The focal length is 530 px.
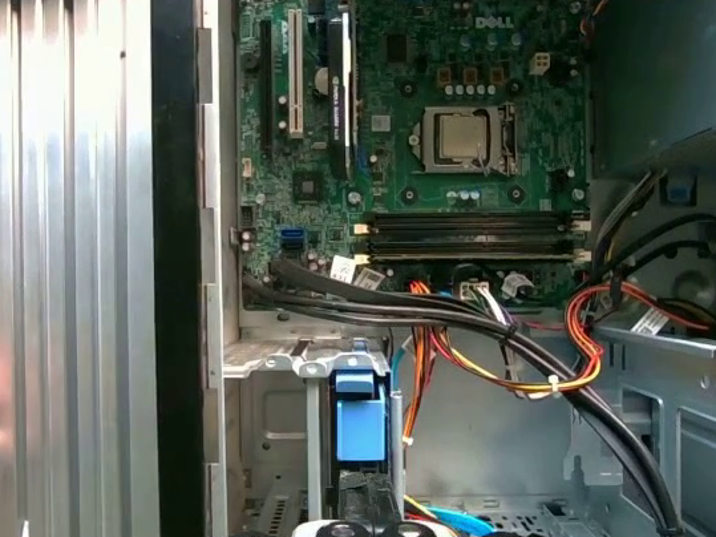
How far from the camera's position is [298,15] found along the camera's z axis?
0.36 metres

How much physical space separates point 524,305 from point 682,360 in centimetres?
11.4

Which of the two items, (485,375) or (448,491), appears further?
(448,491)

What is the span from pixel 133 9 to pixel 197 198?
0.27 metres

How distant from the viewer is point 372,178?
373 millimetres

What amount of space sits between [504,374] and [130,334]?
280mm

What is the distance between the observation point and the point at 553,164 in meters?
0.38

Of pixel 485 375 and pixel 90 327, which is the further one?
pixel 90 327

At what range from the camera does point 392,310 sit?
11.80 inches

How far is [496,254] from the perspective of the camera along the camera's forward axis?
1.134ft

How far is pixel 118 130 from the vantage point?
1.285ft

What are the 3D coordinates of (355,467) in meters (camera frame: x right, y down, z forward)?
(-0.001, 0.089, 0.232)

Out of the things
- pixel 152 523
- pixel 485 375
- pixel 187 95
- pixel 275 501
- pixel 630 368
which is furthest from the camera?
pixel 152 523

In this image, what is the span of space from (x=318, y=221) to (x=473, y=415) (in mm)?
183

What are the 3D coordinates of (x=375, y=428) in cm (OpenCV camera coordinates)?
(0.8, 7.1, 23.0)

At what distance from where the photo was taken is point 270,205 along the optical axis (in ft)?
1.22

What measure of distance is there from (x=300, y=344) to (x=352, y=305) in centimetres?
3.7

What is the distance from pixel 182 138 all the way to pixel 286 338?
0.568ft

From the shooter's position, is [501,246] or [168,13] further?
[501,246]

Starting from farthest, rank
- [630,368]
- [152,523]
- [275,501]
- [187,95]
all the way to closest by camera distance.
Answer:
[152,523], [275,501], [630,368], [187,95]

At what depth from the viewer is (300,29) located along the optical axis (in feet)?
1.20

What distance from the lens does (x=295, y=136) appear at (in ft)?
1.19

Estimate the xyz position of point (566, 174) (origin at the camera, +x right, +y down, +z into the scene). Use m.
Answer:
(0.144, -0.065, 0.371)
